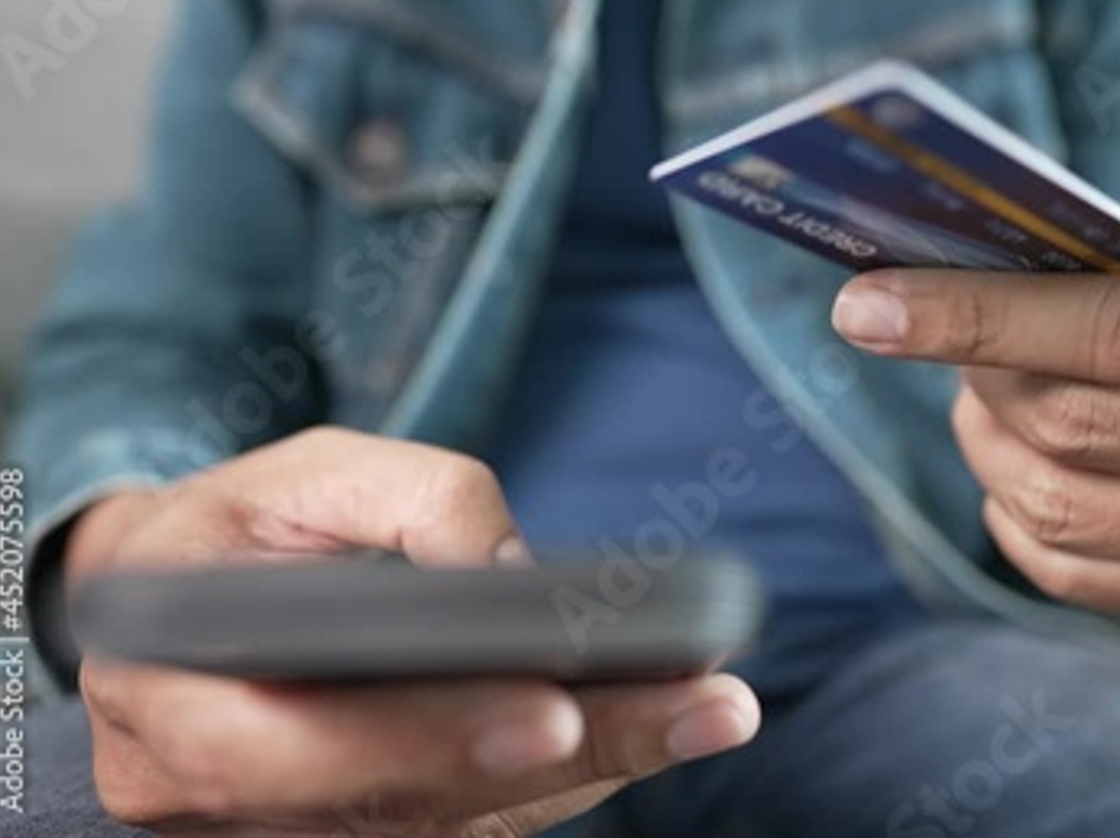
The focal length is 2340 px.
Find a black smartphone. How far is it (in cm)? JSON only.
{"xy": [428, 616], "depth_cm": 36.3}
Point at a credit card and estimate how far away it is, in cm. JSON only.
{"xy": [911, 186], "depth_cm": 42.6}
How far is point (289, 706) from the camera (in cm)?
39.9
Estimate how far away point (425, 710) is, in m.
0.40
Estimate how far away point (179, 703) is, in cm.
41.2
